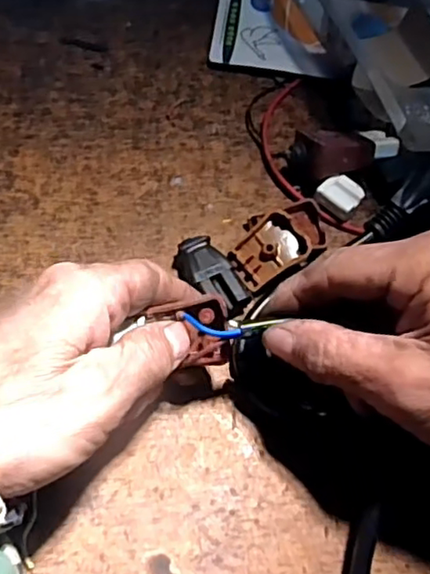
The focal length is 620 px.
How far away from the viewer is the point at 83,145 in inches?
14.43

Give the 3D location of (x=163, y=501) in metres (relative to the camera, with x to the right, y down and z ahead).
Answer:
(-0.023, 0.096, 0.279)

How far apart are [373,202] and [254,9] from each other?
173 mm

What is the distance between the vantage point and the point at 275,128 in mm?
388

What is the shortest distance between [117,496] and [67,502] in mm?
22

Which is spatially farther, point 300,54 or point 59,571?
point 300,54

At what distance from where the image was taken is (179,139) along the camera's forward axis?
376mm

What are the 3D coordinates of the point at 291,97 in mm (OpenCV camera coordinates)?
(50, -124, 400)

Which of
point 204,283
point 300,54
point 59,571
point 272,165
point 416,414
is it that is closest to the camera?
point 416,414

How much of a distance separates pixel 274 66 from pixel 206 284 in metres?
0.174

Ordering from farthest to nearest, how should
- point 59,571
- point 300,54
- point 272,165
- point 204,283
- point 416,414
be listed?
point 300,54 > point 272,165 > point 204,283 > point 59,571 > point 416,414

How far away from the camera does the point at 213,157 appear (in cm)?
37.2

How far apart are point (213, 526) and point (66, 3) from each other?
0.352 m

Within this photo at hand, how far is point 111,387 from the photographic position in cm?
22.0

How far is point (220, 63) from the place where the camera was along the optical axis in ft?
1.318

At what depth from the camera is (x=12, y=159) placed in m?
0.356

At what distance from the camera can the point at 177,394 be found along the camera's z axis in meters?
0.295

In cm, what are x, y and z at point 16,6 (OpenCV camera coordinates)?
(-13.5, -19.1, 41.7)

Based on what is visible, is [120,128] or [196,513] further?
[120,128]

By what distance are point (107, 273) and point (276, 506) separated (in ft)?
0.435

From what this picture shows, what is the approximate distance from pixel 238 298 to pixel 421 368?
11.1 centimetres

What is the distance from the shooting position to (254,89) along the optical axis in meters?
0.400

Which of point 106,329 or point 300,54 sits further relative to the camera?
point 300,54
